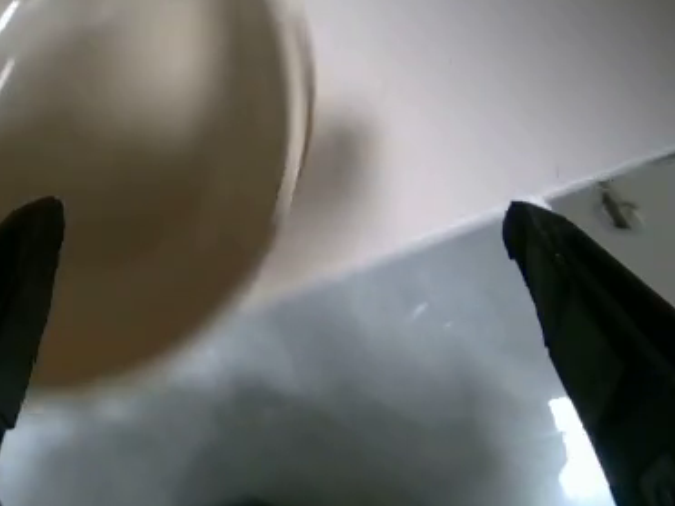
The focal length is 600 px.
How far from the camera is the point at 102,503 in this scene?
65.7 centimetres

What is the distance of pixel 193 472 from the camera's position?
0.650m

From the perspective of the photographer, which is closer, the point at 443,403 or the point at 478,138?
the point at 478,138

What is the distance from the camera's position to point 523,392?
2.080 ft

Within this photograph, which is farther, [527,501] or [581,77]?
[527,501]

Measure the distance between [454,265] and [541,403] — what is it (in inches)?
6.38

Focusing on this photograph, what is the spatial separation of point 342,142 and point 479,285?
0.439 m

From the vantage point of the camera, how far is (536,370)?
0.633 m

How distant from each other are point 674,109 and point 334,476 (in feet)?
1.758

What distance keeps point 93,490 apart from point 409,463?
35.5cm

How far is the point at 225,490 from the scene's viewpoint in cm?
65.1

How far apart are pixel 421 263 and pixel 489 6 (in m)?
0.426

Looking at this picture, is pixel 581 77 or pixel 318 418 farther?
pixel 318 418

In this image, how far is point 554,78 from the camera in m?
0.208

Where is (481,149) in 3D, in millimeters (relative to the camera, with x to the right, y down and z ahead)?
(48, -35, 210)

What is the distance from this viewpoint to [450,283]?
24.54 inches

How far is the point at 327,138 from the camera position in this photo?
0.698 ft

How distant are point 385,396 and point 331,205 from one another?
0.457 meters

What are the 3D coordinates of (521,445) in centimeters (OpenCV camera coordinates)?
(18.1, 19.2, 63.9)

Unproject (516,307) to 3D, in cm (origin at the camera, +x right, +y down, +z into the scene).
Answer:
(17.3, 5.3, 62.6)

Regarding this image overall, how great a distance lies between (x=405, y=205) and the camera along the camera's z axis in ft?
0.693
